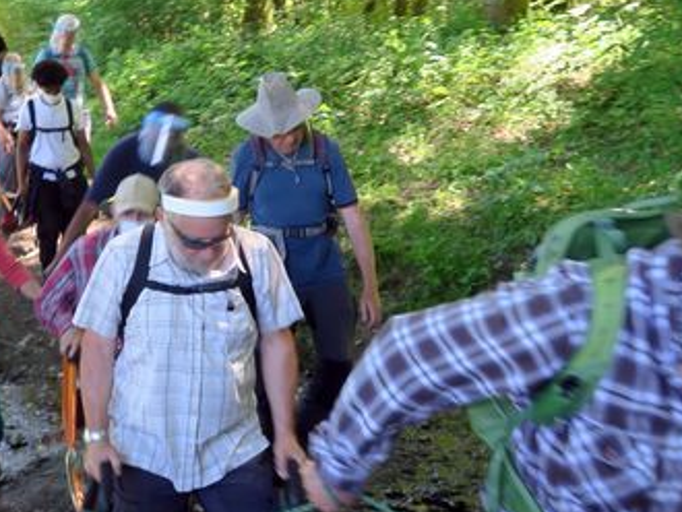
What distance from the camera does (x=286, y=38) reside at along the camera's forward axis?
45.0 ft

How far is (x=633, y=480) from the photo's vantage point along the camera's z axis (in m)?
2.12

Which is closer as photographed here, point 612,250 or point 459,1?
point 612,250

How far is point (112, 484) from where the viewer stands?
3420 millimetres

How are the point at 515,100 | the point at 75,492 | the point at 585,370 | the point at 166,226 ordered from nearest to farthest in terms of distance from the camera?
the point at 585,370 < the point at 166,226 < the point at 75,492 < the point at 515,100

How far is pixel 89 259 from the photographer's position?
4213 mm

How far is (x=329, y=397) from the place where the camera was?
204 inches

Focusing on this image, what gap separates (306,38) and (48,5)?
842 cm

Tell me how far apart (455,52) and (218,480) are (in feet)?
29.2

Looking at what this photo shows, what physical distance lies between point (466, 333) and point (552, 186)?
619cm

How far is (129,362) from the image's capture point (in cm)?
329

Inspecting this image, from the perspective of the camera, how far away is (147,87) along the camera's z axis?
47.6ft

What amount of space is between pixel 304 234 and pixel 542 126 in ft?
17.8

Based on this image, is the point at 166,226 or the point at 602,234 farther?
the point at 166,226

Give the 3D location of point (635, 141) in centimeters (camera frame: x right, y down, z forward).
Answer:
(211, -83, 721)

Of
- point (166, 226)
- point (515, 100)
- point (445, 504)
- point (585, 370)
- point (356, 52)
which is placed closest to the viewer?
point (585, 370)

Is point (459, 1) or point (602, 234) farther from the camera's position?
point (459, 1)

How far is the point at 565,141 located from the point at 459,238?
57.3 inches

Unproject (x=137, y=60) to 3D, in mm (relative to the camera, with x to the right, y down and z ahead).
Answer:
(-3283, -3153, 15247)

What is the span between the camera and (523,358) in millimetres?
2062

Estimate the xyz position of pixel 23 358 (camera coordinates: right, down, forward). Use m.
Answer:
(-2.63, 0.85, 7.77)

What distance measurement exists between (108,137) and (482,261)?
279 inches

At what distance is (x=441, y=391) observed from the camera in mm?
2173
